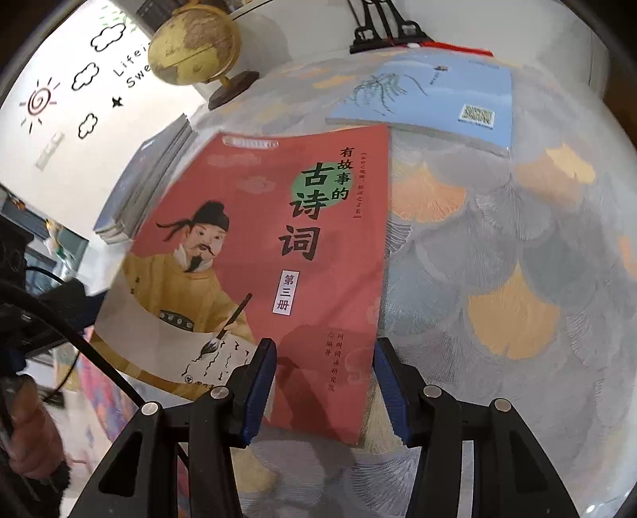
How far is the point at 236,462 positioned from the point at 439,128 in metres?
0.29

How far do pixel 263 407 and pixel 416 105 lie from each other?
9.94 inches

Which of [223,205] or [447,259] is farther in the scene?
[223,205]

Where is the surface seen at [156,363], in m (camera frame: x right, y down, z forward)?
(-0.098, 0.049, 0.117)

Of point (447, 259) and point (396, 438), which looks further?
point (447, 259)

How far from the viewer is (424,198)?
13.9cm

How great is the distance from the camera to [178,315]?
134 mm

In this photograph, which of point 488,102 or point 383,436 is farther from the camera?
point 488,102

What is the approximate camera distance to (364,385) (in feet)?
0.38

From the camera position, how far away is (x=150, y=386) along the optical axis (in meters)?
0.17

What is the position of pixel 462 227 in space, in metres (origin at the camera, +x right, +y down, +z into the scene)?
(0.083, -0.032, 0.124)

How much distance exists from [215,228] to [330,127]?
140 millimetres

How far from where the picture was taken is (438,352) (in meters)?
0.11

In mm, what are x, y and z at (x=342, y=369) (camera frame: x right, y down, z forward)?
(11, 45, 122)

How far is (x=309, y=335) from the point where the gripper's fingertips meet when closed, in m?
0.01

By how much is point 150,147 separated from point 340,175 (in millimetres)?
386

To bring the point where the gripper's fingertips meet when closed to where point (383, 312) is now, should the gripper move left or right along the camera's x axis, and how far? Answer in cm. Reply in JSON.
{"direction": "right", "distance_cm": 3.2}

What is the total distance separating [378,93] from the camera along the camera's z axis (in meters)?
0.20

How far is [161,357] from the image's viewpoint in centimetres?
12.0

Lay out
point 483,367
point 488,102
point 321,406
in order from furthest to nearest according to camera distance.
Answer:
point 488,102 → point 321,406 → point 483,367

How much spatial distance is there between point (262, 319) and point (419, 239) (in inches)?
4.06

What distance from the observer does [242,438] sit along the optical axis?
62 mm

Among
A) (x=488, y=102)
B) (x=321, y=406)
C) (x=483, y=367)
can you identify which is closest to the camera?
(x=483, y=367)

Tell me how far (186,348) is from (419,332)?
0.437 ft

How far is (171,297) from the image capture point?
13.5cm

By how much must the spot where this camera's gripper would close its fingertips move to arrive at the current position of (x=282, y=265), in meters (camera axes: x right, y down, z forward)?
(-0.025, -0.046, 0.021)

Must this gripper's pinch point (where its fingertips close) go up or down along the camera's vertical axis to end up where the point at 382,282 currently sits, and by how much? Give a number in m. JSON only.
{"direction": "up", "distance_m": 0.036}
